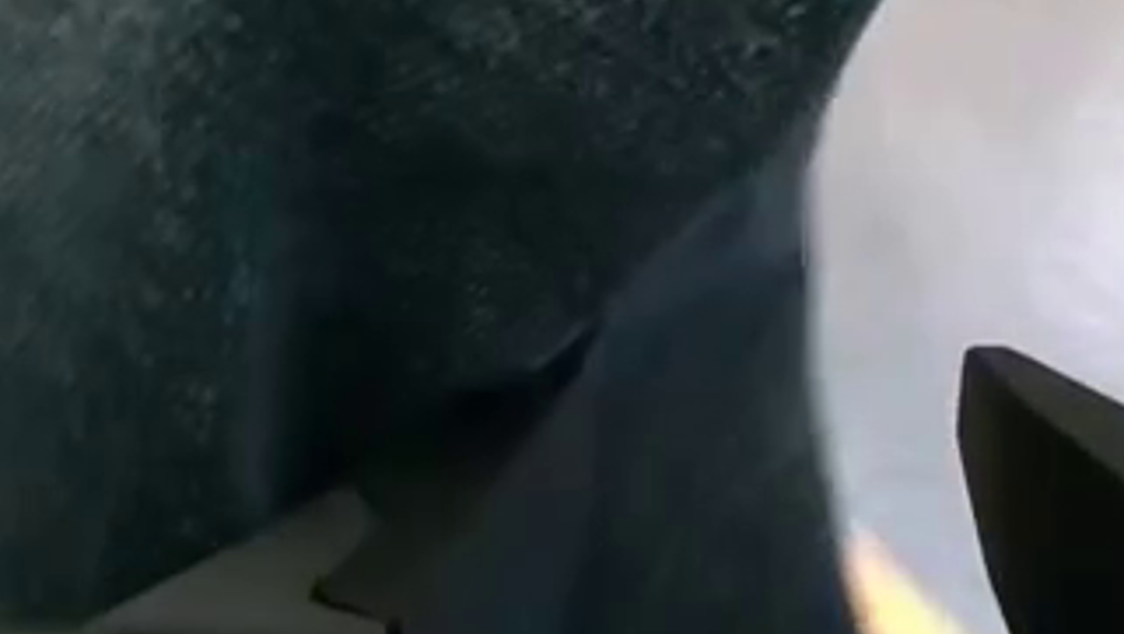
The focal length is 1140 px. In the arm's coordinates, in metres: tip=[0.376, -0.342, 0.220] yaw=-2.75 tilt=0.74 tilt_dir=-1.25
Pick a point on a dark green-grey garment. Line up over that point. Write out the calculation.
Dark green-grey garment: at (288, 36)
Going straight down, the gripper lands at: (762, 429)
Gap right in the picture ≈ -0.041 m
Gap up in the picture ≈ 0.022 m
Picture right, in the arm's axes = (cos(yaw), sin(yaw)) = (cos(-2.75), sin(-2.75)) = (-0.924, -0.382)
Picture up, in the arm's axes = (-sin(yaw), cos(yaw)) = (0.382, -0.924)
Move = gap right · picture right + gap up · picture up = -0.041 · (-0.924, -0.382) + 0.022 · (0.382, -0.924) = (0.046, -0.005) m
New position = tip + move = (0.376, -0.342) + (0.046, -0.005) = (0.422, -0.347) m
Length of the move = √(0.046² + (-0.005)²) = 0.046 m
Already lined up (within 0.02 m)? 0.046 ≥ 0.02, so no
